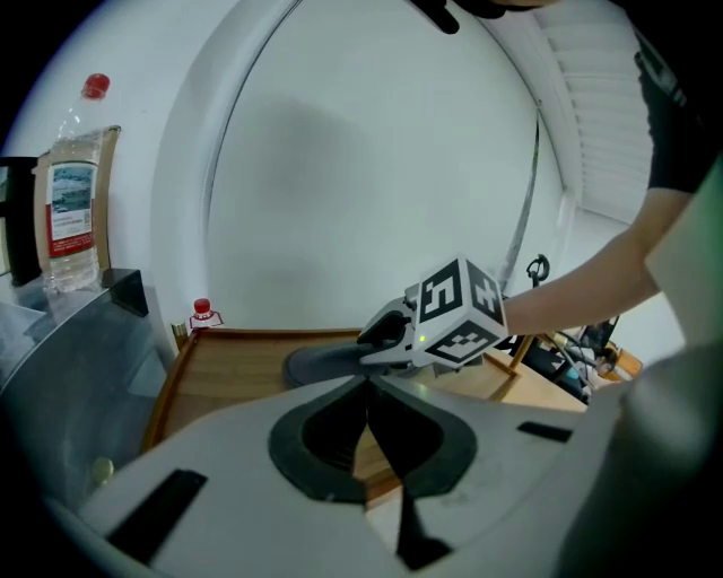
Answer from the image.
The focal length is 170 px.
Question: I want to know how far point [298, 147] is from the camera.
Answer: approx. 31.7 centimeters

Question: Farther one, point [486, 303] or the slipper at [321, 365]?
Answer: the slipper at [321, 365]

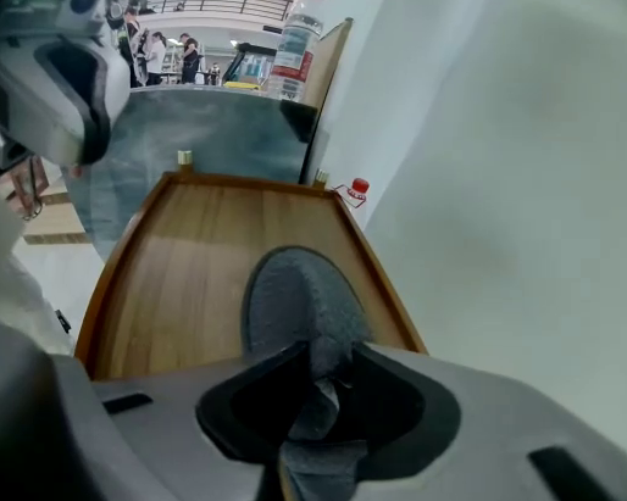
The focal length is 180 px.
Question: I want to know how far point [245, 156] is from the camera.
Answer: approx. 29.4 centimeters

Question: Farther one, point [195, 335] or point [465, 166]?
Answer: point [465, 166]

